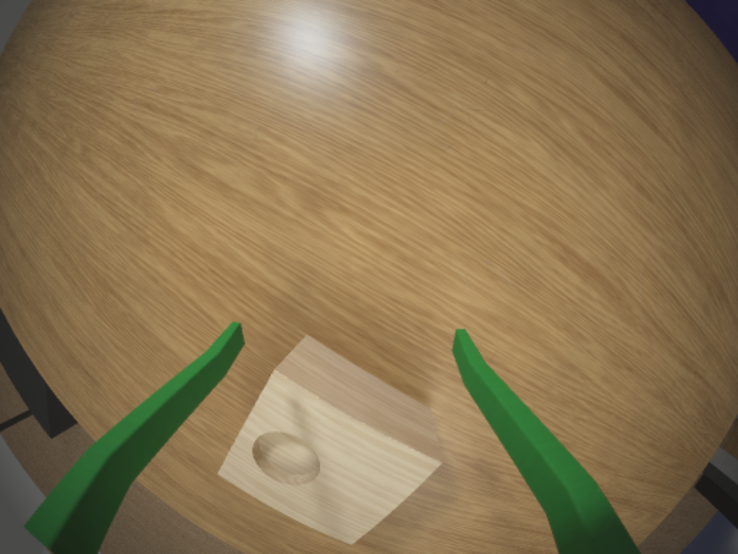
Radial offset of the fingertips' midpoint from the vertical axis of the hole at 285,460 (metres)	0.10 m
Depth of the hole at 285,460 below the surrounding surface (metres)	0.01 m
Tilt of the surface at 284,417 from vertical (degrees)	90°
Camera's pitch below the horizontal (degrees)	83°
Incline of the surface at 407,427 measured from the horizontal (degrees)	90°
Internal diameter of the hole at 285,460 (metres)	0.04 m
